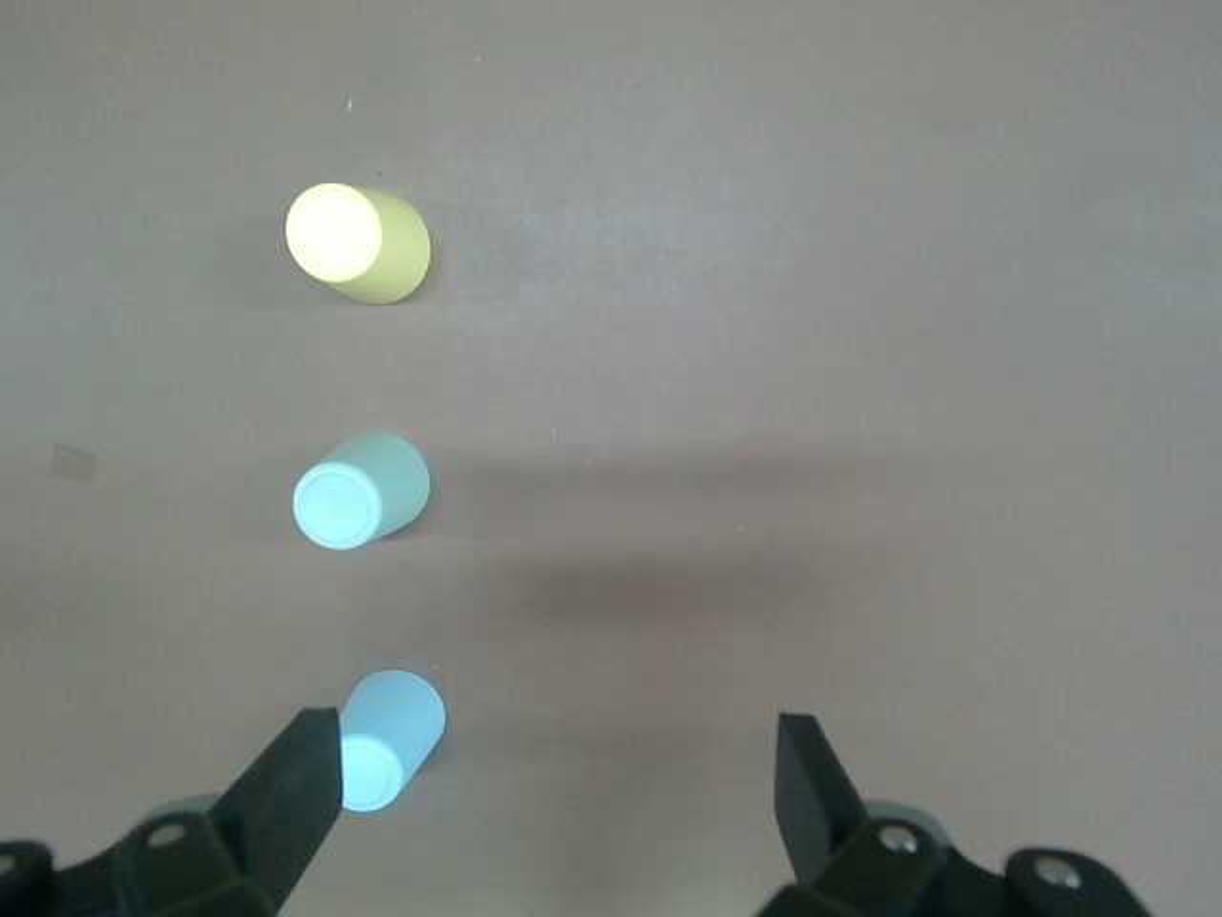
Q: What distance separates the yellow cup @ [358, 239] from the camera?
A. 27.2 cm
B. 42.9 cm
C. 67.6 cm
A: B. 42.9 cm
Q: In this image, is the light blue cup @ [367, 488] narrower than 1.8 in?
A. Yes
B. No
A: B. No
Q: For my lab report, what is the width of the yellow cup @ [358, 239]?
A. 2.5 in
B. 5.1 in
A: A. 2.5 in
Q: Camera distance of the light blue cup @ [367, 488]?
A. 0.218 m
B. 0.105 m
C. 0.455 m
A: C. 0.455 m
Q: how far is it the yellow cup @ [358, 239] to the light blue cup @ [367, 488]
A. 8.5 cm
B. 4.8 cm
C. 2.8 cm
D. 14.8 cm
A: D. 14.8 cm
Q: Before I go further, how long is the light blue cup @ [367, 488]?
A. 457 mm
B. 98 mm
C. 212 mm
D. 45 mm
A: B. 98 mm
